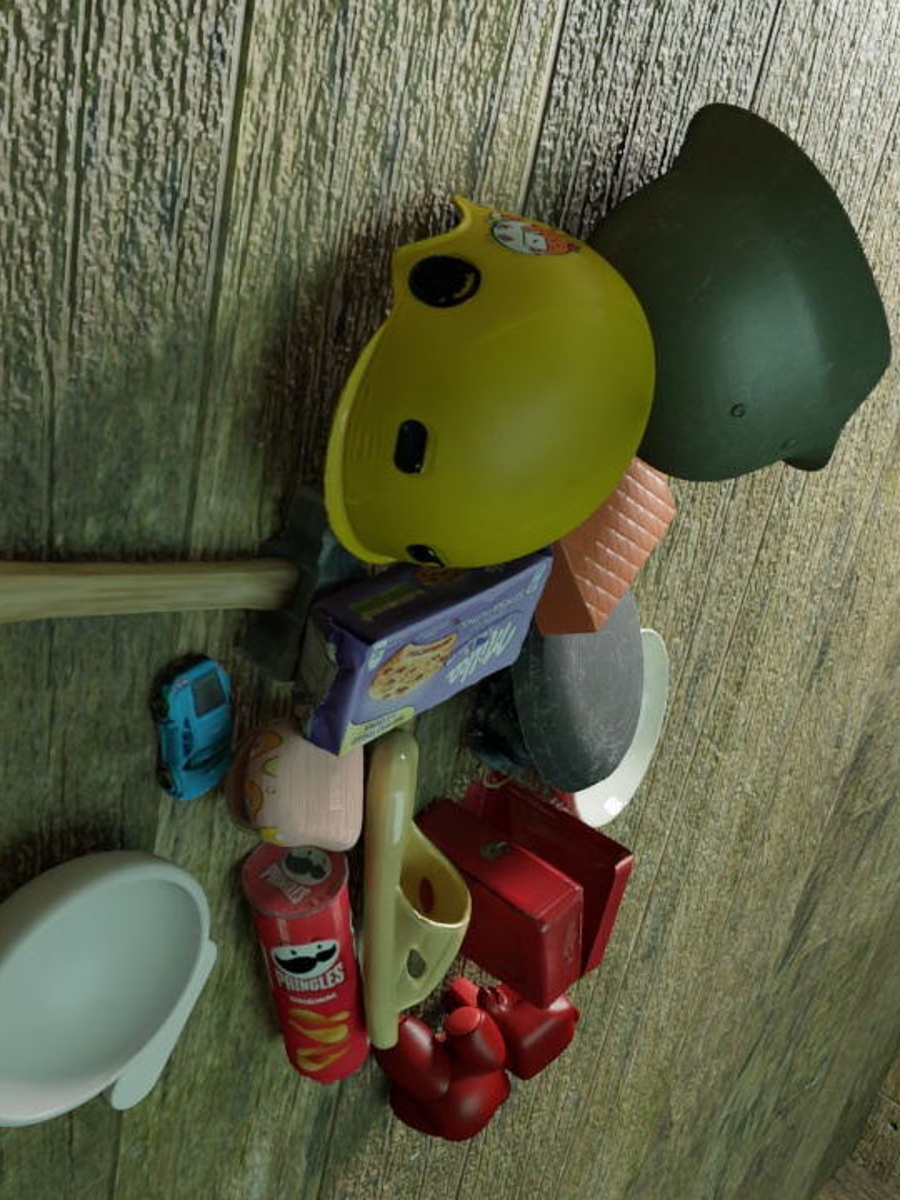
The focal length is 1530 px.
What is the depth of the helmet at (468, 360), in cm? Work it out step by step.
Edge pixels: (466, 199), (466, 568)
Physical span ≈ 21.8 cm
Span in the image = 568 − 199 = 369 px
Depth = focal length × physical span / span in the image = 1530 × 21.8 / 369 = 90.4 cm
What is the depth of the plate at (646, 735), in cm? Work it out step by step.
Edge pixels: (663, 638), (583, 822)
Physical span ≈ 17.9 cm
Span in the image = √((663 − 583)² + (822 − 638)²) = 201 px
Depth = focal length × physical span / span in the image = 1530 × 17.9 / 201 = 136.3 cm
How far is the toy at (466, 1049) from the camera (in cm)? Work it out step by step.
Edge pixels: (420, 1132), (563, 996)
Physical span ≈ 18.0 cm
Span in the image = √((563 − 420)² + (1132 − 996)²) = 197 px
Depth = focal length × physical span / span in the image = 1530 × 18.0 / 197 = 139.8 cm
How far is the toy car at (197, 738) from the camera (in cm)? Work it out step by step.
Edge pixels: (188, 659), (195, 799)
Physical span ≈ 8.6 cm
Span in the image = √((195 − 188)² + (799 − 659)²) = 140 px
Depth = focal length × physical span / span in the image = 1530 × 8.6 / 140 = 94.0 cm
